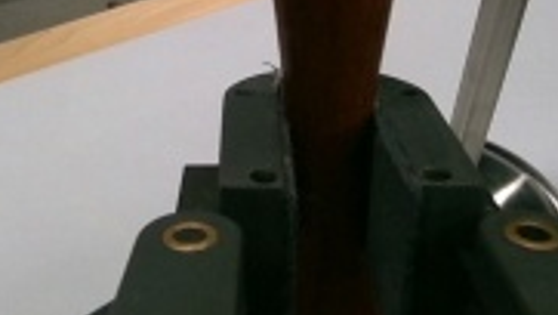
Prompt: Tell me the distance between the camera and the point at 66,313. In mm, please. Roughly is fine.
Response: 325mm

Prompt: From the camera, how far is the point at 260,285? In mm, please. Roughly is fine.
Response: 82mm

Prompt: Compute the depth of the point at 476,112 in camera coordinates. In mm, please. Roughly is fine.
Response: 364mm

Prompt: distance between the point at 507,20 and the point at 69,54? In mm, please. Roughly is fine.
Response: 326mm

